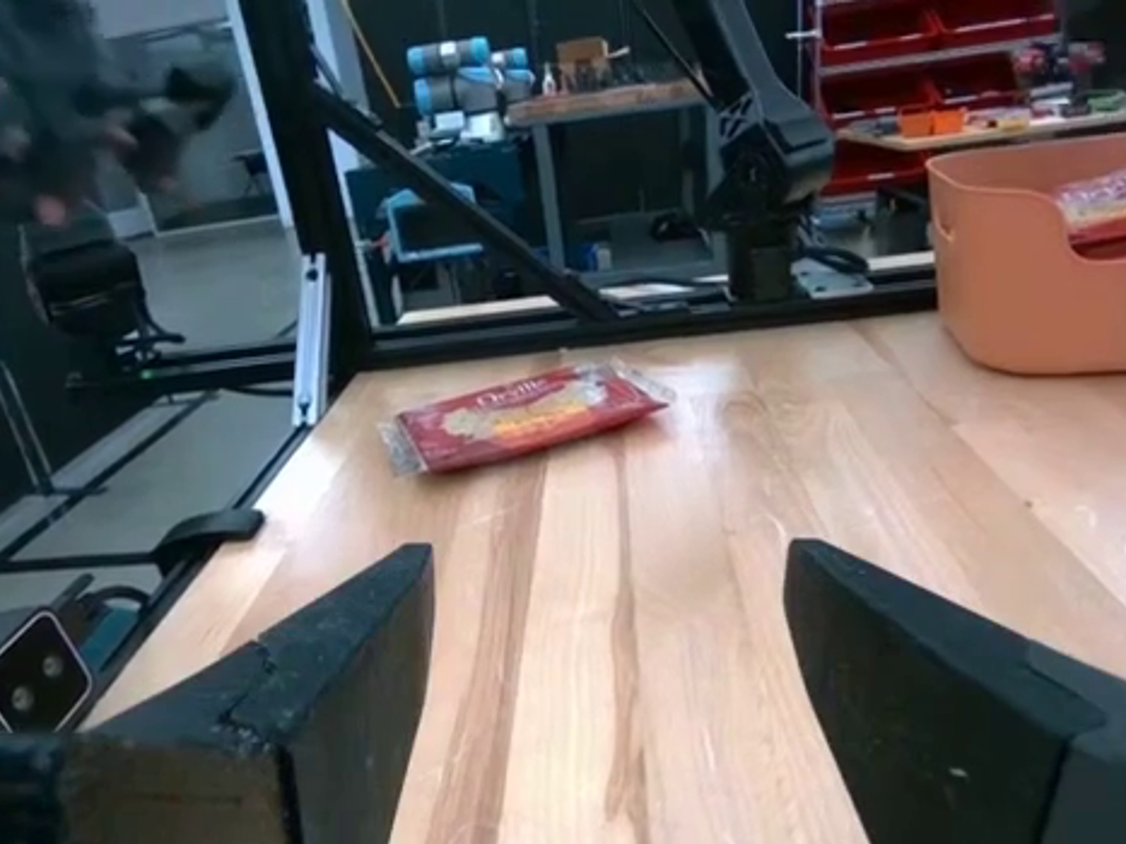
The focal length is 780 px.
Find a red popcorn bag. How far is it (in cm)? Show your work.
Position in the image: (509, 420)
Endpoints: (389, 452), (652, 381)
Size in the image = √((652 - 389)² + (452 - 381)²) = 272 px
Physical size ≈ 18.1 cm
Depth = focal length · physical size / size in the image = 780 · 18.1 / 272 = 51.9 cm
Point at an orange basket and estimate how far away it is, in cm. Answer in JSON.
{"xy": [1050, 312], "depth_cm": 45.2}
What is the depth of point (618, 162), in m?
3.08
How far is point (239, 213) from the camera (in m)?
4.63
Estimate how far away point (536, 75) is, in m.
2.87
